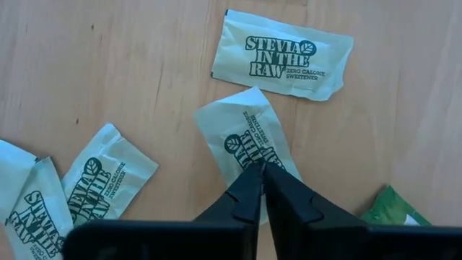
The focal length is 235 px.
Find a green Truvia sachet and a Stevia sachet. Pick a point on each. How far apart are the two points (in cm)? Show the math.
Green Truvia sachet: pixel (390, 210), depth ≈ 10.6 cm
Stevia sachet: pixel (285, 56), depth ≈ 10.9 cm
Gap across the image ≈ 8.6 cm
Depth gap = 10.9 − 10.6 = 0.3 cm
Distance = √(gap across the image² + depth gap²) = √(8.6² + 0.3²) = 8.6 cm
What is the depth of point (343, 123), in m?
0.109
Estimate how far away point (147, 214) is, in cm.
11.0
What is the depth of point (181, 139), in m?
0.110
